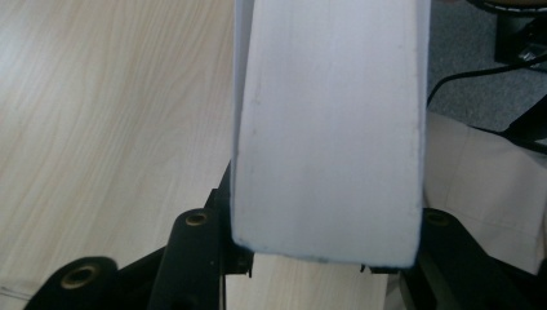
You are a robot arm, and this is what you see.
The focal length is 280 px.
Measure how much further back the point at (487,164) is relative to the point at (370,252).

~31 cm

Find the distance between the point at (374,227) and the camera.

~6 cm

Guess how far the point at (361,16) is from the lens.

~7 cm

